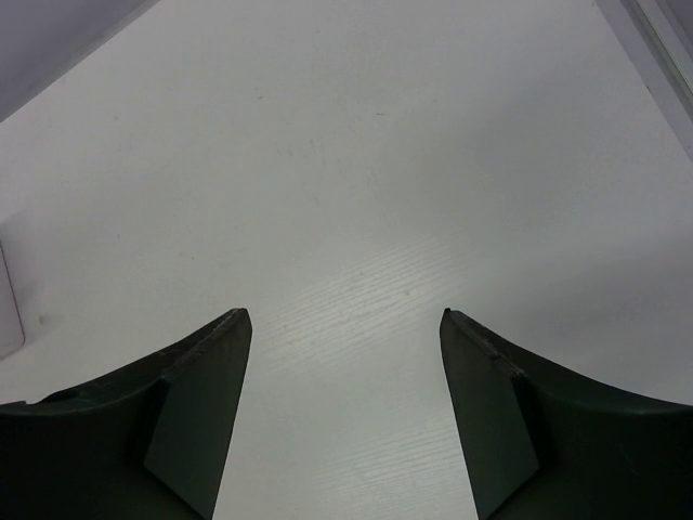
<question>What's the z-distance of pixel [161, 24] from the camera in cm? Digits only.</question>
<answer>44.9</answer>
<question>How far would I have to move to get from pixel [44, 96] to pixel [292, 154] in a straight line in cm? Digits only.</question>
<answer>34.3</answer>
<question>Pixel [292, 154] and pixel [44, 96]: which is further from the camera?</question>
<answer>pixel [44, 96]</answer>
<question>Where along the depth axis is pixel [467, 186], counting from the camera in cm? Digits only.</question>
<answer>33.7</answer>
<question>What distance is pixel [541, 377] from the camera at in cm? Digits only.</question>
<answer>8.3</answer>
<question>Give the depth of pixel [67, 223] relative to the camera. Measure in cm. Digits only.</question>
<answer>47.8</answer>
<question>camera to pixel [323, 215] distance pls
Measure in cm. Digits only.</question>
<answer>37.6</answer>
